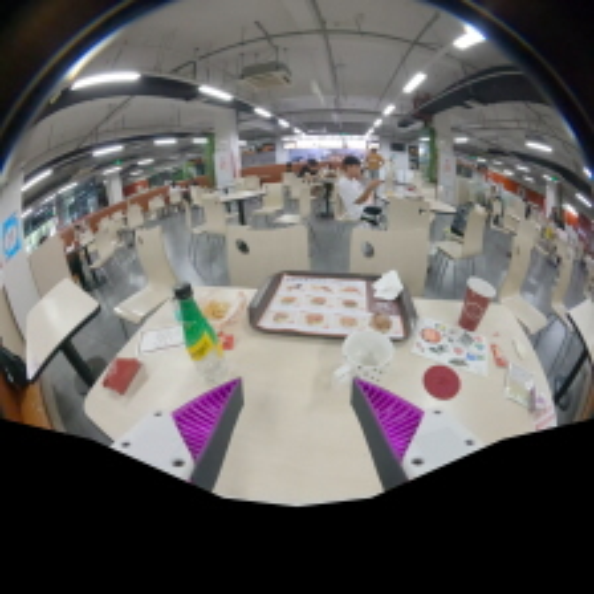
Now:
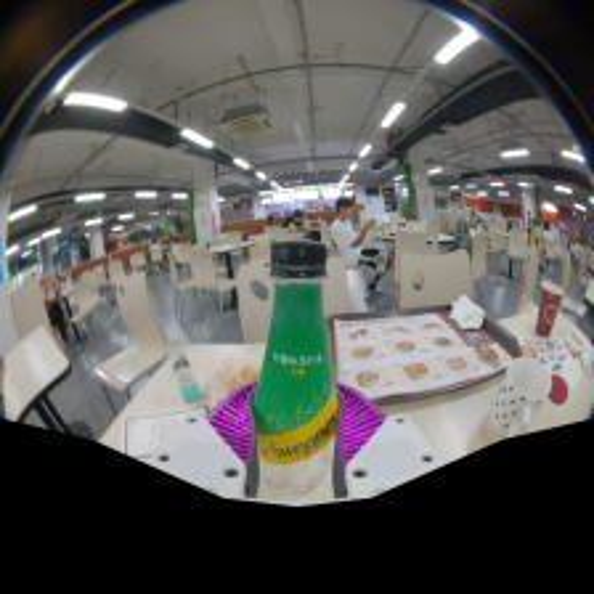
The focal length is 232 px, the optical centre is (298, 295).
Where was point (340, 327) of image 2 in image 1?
[286, 280]
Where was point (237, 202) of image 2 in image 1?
[259, 146]
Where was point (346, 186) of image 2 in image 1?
[371, 139]
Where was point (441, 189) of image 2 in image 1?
[468, 158]
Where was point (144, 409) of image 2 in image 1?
[153, 326]
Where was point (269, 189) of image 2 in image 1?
[292, 135]
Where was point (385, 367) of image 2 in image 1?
[295, 312]
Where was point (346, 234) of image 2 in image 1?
[351, 191]
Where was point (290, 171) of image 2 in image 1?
[314, 119]
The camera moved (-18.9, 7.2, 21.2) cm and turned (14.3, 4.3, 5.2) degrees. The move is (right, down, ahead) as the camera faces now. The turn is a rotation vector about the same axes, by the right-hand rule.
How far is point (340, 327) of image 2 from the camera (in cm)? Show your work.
Same point in image 1: (286, 280)
Lens distortion: small
With the camera's turn undone = (286, 280) rotated by (-14.3, -4.3, -5.2) degrees = (269, 340)
Parallax in x = 269 - 340 = -71 px
Pixels from centre = 269 - 298 = -29 px
Depth = (focal length * move right - pixels from centre * move ahead) / parallax = (232 * (-18.9) - (-29) * 21.2) / (-71) = (-4384.8 - (-614.8)) / (-71) = -3770 / (-71) = 53.1 cm
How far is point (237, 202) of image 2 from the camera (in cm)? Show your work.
Same point in image 1: (259, 146)
Lens distortion: too large to triangulate
Depth by eye: about 707.3 cm
